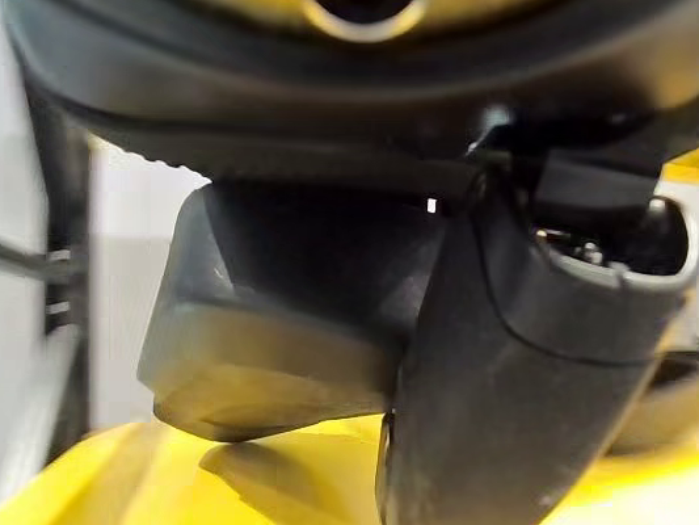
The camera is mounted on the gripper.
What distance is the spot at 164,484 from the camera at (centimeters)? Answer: 13.0 centimeters.
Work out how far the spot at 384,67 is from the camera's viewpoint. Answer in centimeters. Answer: 5.0 centimeters.
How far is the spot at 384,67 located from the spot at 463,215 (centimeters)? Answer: 2.6 centimeters.
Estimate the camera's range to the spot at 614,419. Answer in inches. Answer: 2.4 inches.
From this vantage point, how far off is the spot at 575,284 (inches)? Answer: 2.0 inches.
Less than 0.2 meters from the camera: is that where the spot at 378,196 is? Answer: Yes.
